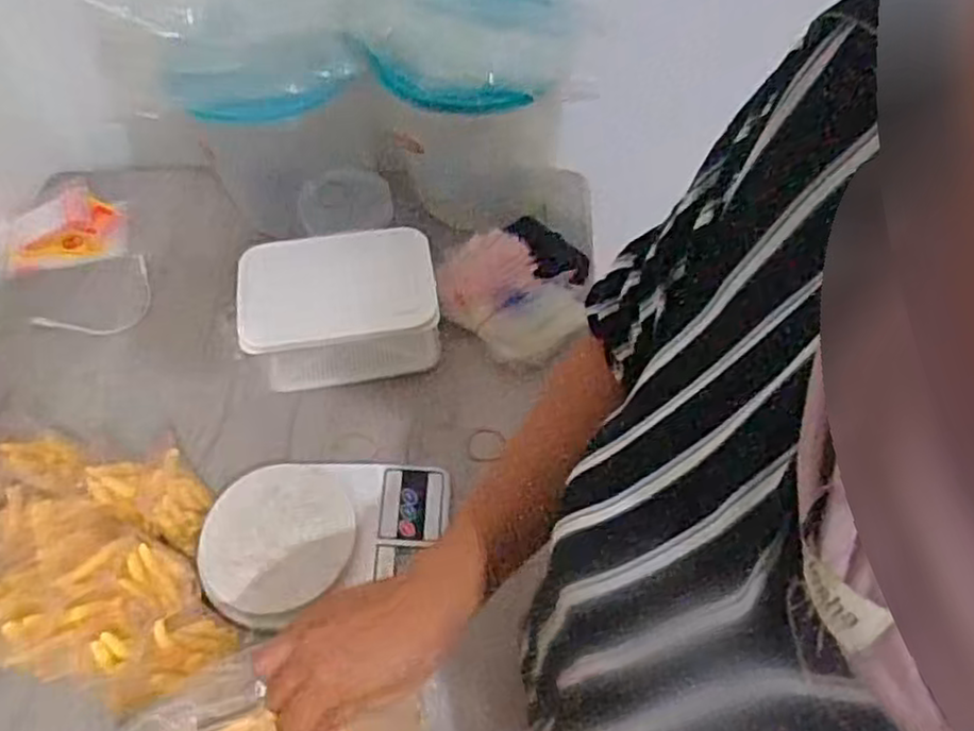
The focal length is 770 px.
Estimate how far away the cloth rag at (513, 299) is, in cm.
81.6
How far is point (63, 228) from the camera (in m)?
0.871
